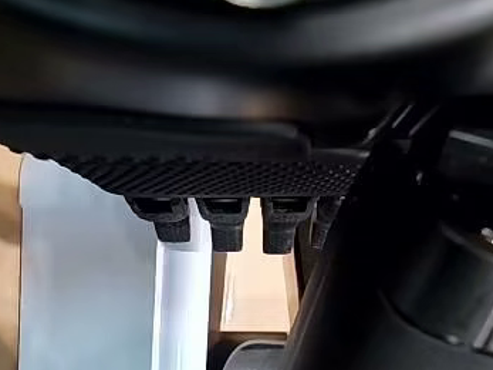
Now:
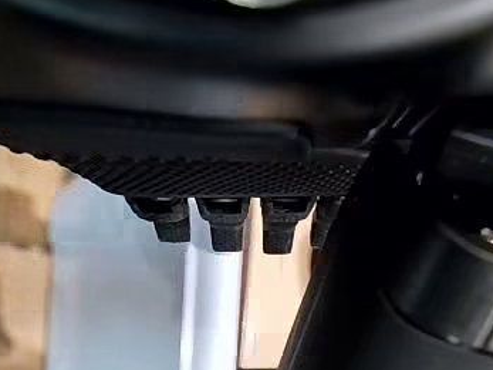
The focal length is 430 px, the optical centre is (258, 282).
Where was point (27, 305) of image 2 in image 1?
out of view
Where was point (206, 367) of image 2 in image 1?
[180, 327]
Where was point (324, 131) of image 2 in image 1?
on the gripper
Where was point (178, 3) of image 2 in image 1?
on the gripper
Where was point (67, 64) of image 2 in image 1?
on the gripper
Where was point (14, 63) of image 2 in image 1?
on the gripper
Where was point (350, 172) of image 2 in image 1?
on the gripper
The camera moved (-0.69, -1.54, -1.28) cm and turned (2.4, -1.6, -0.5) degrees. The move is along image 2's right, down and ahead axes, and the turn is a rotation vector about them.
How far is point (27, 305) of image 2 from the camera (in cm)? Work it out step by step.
Match in image 1: out of view, so can't triangulate
Depth ≈ 44.5 cm
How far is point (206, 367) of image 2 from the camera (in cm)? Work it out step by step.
Match in image 1: (180, 327)
Lens distortion: small
Without the rotation = (180, 327) rotated by (-2.4, 1.6, 0.5) degrees = (192, 344)
Parallax in y = 344 - 367 = -23 px
Pixels from centre = 344 - 282 = 62 px
Depth = (focal length × move down - pixels from centre × move ahead) / parallax = (430 × (-1.54) - 62 × (-1.28)) / (-23) = (-662.2 - (-79.36)) / (-23) = -582.84 / (-23) = 25.3 cm
